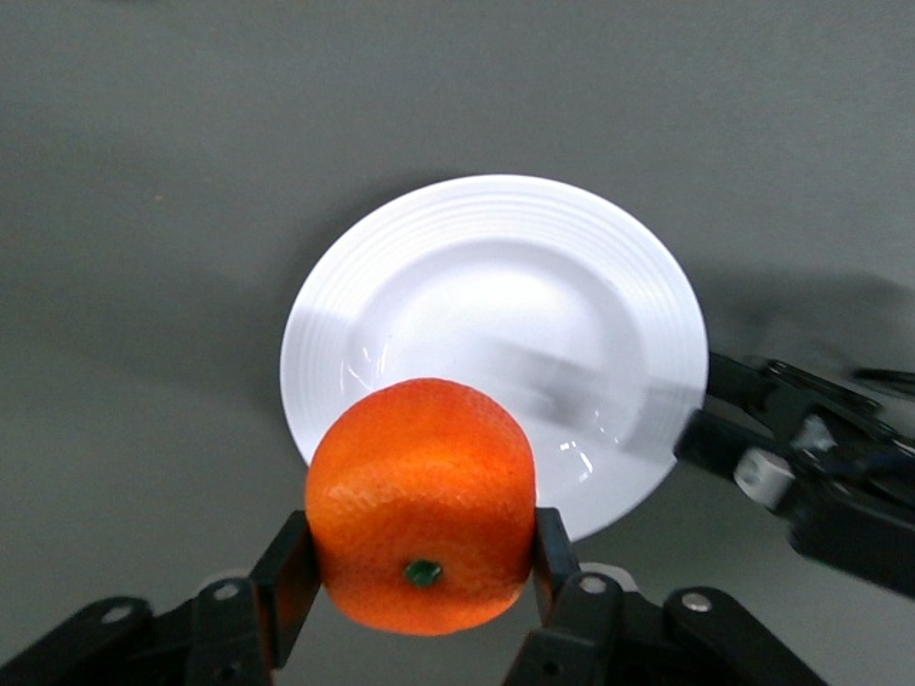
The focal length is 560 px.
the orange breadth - 5.9 cm
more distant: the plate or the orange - the plate
